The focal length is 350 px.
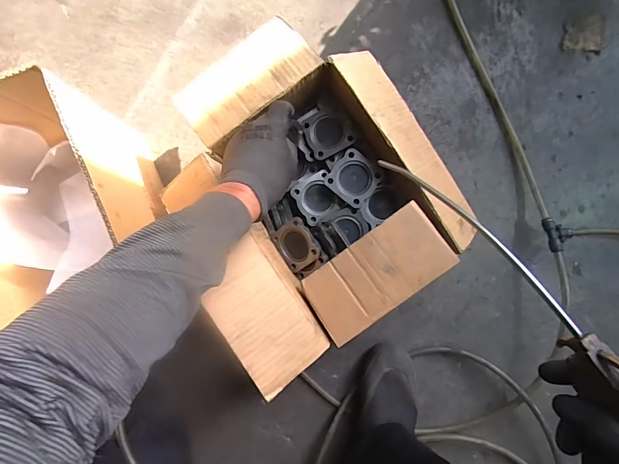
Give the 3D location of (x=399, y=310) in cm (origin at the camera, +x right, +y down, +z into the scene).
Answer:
(15.9, 13.8, 62.5)

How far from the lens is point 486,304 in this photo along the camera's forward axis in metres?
0.608

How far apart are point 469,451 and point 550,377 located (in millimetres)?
381

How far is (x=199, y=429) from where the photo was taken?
63.0cm

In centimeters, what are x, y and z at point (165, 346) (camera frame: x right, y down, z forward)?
(-11.7, 9.2, 28.6)

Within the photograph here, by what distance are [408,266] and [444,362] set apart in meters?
0.255

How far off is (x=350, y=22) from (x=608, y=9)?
438 mm

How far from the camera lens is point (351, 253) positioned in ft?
1.573

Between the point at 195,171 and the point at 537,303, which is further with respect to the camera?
the point at 537,303

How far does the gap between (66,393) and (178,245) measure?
0.127 metres

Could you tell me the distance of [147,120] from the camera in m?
0.634

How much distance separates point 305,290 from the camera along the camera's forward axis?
0.487m

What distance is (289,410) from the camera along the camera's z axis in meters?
0.634

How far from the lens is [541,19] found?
0.613m

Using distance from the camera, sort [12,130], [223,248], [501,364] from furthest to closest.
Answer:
[501,364]
[12,130]
[223,248]

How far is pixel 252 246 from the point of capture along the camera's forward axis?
0.469 meters

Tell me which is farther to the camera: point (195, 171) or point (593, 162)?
point (593, 162)

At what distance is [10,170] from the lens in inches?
20.37

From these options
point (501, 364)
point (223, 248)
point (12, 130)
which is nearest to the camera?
point (223, 248)

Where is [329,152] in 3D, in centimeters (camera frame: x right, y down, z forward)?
(3.0, -11.7, 52.4)

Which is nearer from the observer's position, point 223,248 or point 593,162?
point 223,248

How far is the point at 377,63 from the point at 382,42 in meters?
0.134

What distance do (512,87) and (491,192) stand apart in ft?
0.612
